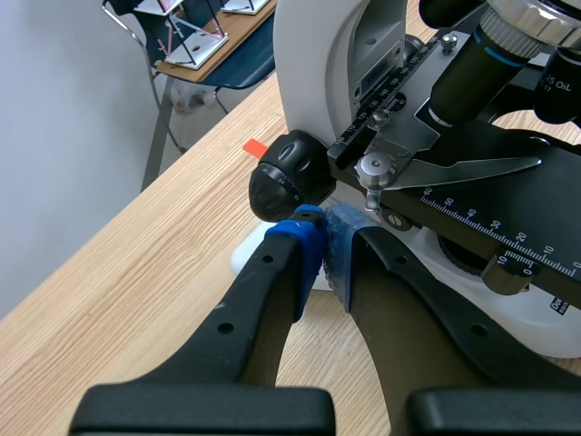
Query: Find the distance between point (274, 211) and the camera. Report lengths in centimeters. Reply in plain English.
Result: In this image, the depth of point (274, 211) is roughly 23.5 centimetres.
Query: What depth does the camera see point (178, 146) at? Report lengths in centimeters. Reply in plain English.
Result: The camera's distance to point (178, 146) comes out to 152.0 centimetres.
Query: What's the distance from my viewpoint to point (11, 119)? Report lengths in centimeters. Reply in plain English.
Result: Seen from the camera, point (11, 119) lies at a depth of 98.2 centimetres.
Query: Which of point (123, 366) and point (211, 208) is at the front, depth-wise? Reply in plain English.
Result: Of point (123, 366) and point (211, 208), the shallower in depth is point (123, 366).
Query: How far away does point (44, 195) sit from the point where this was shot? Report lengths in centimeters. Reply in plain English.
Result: The range from the camera to point (44, 195) is 103.2 centimetres.
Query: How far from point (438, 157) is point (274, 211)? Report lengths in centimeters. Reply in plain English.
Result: distance from point (274, 211) to point (438, 157) is roughly 11.1 centimetres
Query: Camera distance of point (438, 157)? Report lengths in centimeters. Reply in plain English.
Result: In camera coordinates, point (438, 157) has a depth of 15.7 centimetres.
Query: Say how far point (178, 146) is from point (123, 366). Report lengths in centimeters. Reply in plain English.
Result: From point (178, 146) to point (123, 366) it is 130.9 centimetres.
